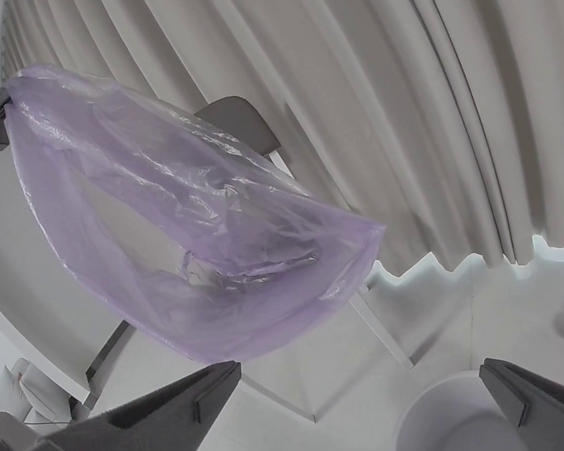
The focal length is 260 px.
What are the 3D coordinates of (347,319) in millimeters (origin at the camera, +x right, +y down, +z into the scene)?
(225, 341, 884)

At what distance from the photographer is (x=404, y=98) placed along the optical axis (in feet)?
1.778

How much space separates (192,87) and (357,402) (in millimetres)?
1100

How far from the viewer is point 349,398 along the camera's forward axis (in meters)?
0.631

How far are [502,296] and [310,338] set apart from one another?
2.224 ft

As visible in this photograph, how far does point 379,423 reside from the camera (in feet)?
1.695

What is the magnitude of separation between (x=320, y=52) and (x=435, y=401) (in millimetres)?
808

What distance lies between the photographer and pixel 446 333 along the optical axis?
0.584 meters

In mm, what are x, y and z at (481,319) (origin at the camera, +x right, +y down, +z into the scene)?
(522, 258, 537)

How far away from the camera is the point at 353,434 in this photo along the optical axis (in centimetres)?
53.7

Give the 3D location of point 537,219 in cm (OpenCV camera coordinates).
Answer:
(70.4, -2.6, 50.3)

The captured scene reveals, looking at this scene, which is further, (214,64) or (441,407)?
(214,64)

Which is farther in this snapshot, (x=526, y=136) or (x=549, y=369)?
(x=526, y=136)

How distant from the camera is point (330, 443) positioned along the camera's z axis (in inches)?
21.83

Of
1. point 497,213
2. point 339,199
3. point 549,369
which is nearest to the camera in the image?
point 549,369

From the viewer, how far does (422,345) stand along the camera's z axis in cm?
61.0

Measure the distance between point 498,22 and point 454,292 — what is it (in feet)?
2.396

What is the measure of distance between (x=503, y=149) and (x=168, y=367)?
196.0 centimetres

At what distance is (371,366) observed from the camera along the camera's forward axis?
26.33 inches

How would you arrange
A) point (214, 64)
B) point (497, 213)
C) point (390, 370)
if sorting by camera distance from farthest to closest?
point (214, 64), point (390, 370), point (497, 213)

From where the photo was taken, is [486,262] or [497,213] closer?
[497,213]

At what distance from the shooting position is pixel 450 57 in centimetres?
38.0

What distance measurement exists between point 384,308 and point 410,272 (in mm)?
173
